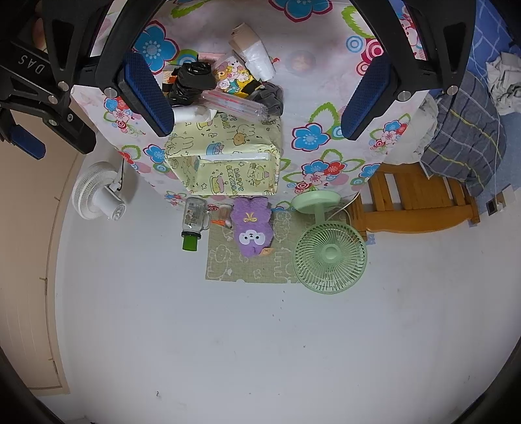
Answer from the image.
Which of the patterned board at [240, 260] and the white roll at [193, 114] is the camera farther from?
the patterned board
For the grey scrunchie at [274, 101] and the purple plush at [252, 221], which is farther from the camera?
the purple plush
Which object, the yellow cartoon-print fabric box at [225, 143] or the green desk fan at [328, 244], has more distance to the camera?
the green desk fan
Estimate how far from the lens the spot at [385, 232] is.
72 cm
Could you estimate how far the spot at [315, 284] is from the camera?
49 cm
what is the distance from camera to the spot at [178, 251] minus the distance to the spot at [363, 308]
16 cm
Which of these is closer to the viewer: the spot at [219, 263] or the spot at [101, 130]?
the spot at [101, 130]
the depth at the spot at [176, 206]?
78 cm
